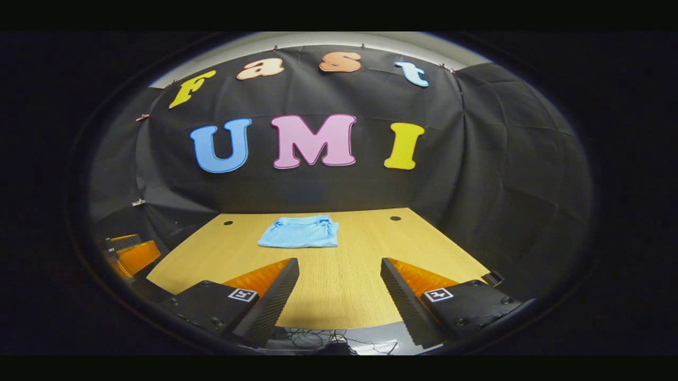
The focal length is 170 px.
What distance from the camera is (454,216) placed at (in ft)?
1.666

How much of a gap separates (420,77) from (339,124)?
30.5cm

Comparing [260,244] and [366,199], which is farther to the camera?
[366,199]

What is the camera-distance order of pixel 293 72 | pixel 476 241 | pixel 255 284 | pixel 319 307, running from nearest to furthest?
pixel 255 284
pixel 319 307
pixel 293 72
pixel 476 241

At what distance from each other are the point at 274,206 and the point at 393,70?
21.97 inches

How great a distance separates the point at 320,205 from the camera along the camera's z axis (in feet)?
1.583

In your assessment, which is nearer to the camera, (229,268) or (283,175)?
(229,268)

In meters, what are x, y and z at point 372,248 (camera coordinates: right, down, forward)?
(0.067, 0.127, 0.327)

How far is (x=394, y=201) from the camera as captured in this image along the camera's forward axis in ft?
1.678

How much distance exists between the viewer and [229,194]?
1.380 feet

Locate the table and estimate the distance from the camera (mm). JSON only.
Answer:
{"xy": [339, 291], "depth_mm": 218}

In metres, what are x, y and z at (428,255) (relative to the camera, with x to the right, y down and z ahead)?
(0.180, 0.141, 0.291)

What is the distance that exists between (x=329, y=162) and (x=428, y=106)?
0.349 m

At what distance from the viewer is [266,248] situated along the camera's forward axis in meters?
0.317

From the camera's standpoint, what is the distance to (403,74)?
0.327 meters

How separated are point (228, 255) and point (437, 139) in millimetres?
643

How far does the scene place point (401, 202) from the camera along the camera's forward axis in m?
0.516

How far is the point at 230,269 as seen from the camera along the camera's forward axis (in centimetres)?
23.7
